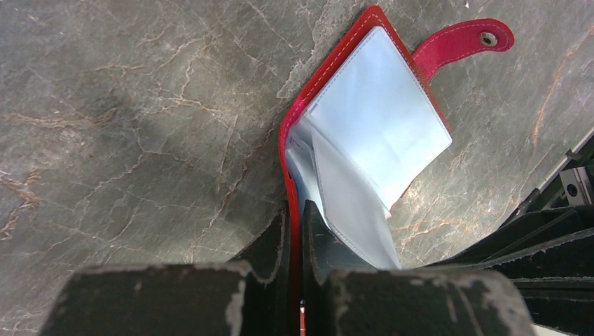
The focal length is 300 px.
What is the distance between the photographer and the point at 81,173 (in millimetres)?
111

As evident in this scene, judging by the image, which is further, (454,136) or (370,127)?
(454,136)

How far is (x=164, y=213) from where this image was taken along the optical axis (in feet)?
0.429

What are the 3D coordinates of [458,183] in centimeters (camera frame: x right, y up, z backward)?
(12.2, -1.2, -23.5)

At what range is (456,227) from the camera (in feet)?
0.836

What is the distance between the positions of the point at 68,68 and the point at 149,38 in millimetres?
28

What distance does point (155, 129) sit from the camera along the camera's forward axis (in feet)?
0.387

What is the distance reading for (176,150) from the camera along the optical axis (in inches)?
4.90

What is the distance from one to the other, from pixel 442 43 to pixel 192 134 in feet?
0.484

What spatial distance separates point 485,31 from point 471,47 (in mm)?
12

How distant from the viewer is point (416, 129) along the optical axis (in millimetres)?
178

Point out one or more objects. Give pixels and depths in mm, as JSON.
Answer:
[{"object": "card holder", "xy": [288, 140], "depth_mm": 148}]

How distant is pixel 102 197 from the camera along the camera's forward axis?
4.59 inches

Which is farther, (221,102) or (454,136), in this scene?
(454,136)

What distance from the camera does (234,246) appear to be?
0.503 ft

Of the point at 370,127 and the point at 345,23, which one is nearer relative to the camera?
the point at 345,23

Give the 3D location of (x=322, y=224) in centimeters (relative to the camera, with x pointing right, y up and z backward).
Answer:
(0.7, -2.0, -10.9)

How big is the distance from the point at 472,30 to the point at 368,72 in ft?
0.262
